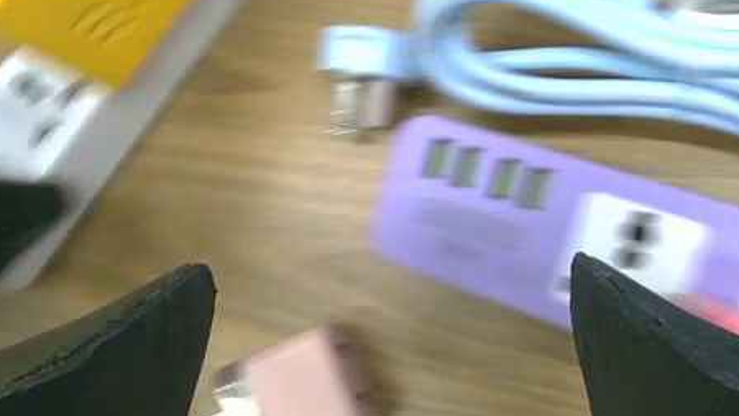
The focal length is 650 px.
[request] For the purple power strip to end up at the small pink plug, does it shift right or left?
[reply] left
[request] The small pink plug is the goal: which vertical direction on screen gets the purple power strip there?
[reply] down
